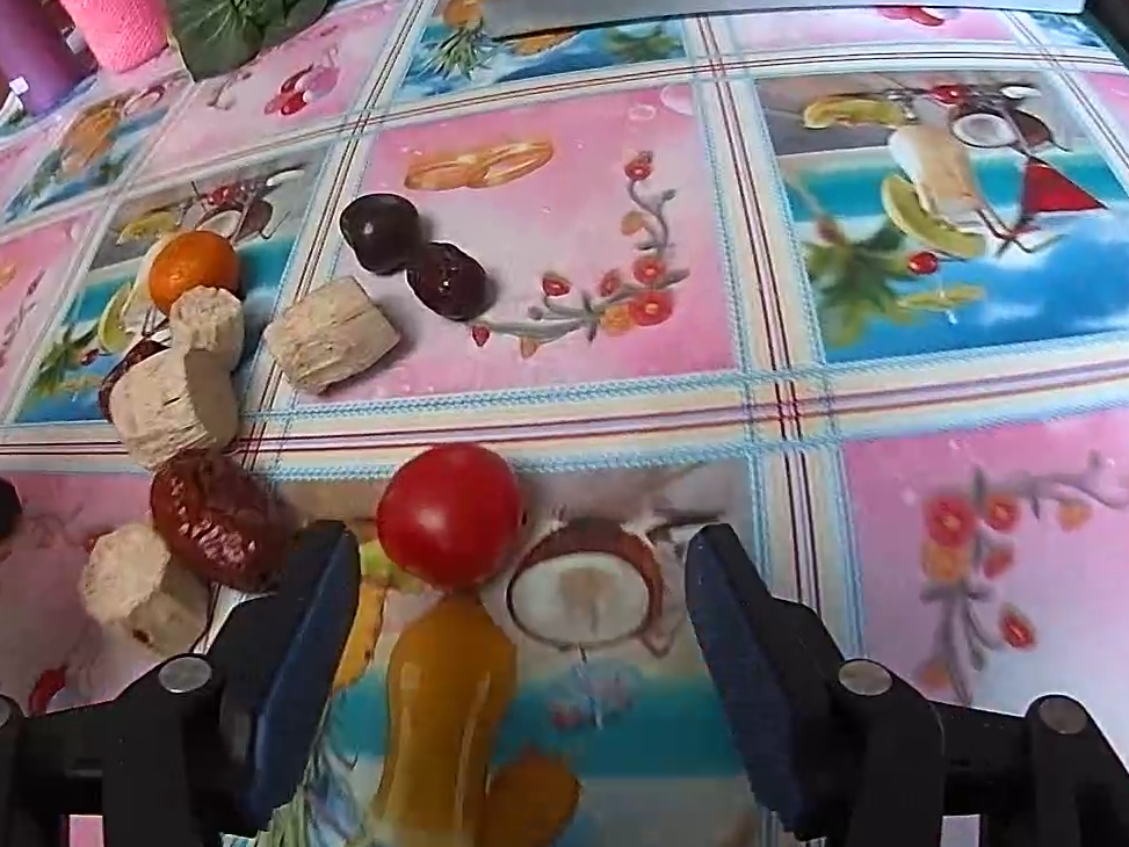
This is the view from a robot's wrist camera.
Prompt: If the picture were rotated 90 degrees to the left, would the red tomato located at 448,514 sit above or below the small orange located at 196,258?
Response: Above.

Prompt: Assuming the lens faces north, is the small orange located at 196,258 west or east of the red tomato located at 448,514?
Response: West.

Prompt: Moving at the same steady speed straight from the camera, which could the gripper reach first, the small orange located at 196,258 or the red tomato located at 448,514?
Response: The red tomato.

